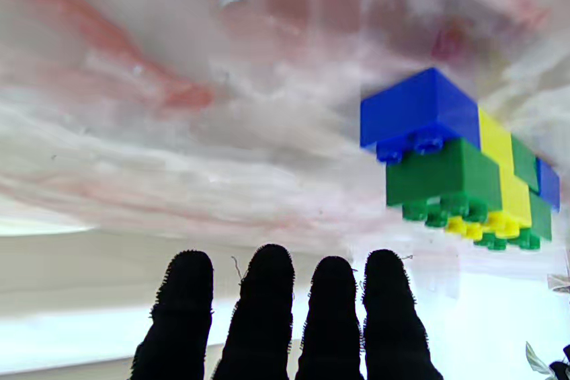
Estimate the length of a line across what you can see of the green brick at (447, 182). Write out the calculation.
Physical size ≈ 4.3 cm
Edges: (386, 190), (499, 177)
Size in the image = √((499 − 386)² + (190 − 177)²) = 114 px
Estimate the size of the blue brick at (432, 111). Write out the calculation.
Physical size ≈ 4.3 cm
Edges: (361, 124), (476, 104)
Size in the image = √((476 − 361)² + (124 − 104)²) = 117 px
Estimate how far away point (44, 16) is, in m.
0.104
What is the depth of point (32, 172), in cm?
24.0
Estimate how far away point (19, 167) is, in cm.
23.0
